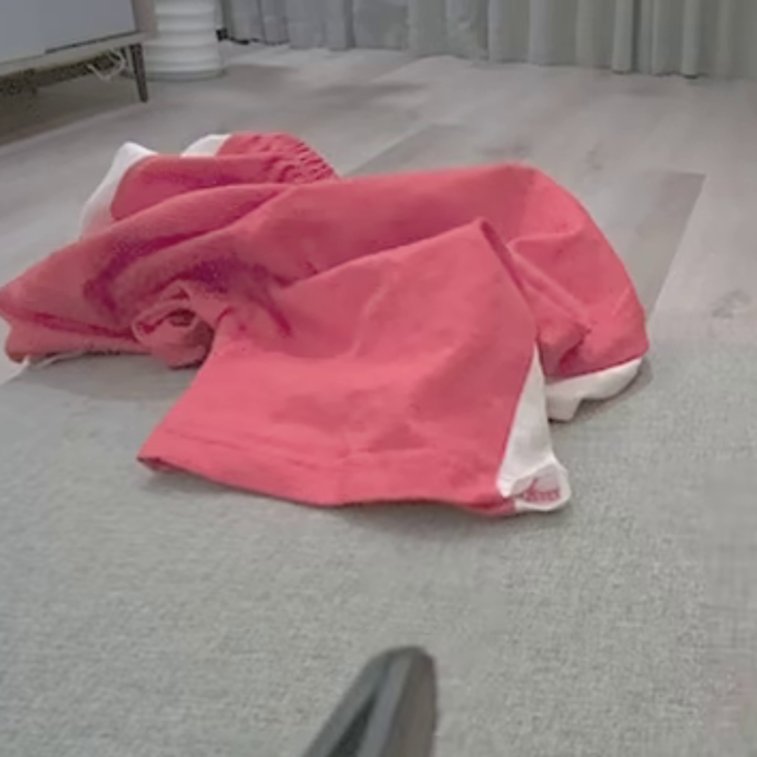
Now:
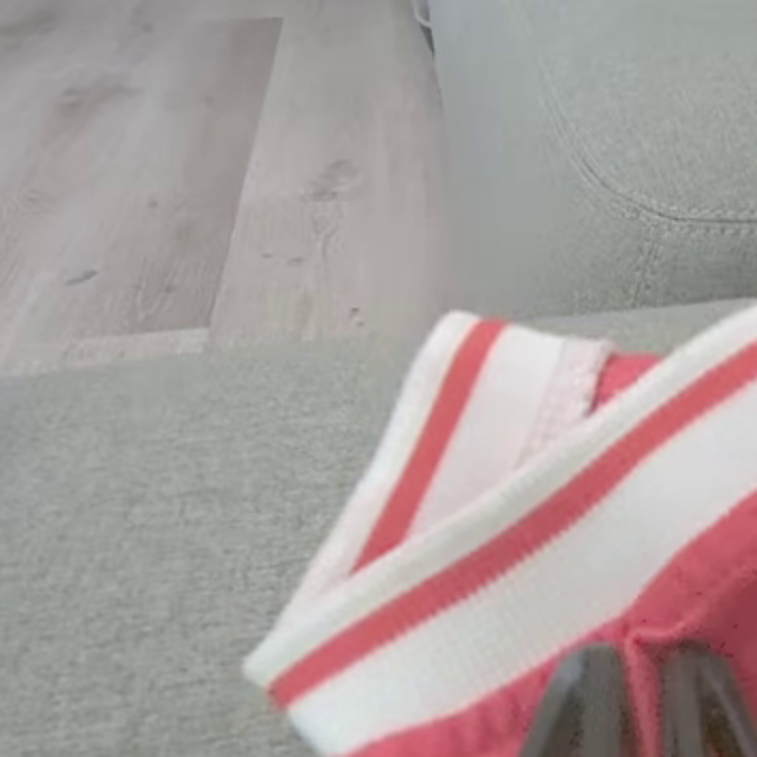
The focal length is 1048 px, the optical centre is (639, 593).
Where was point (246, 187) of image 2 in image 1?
[660, 296]
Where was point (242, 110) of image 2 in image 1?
[664, 239]
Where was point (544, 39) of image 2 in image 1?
out of view
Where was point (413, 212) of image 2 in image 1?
out of view
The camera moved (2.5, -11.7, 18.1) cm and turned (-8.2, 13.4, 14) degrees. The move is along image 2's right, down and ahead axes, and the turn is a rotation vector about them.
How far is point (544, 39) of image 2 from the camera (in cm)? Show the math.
In image 1: out of view, so can't triangulate
Estimated depth ≈ 59.6 cm
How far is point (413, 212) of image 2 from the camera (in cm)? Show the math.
In image 1: out of view, so can't triangulate
Estimated depth ≈ 124.5 cm
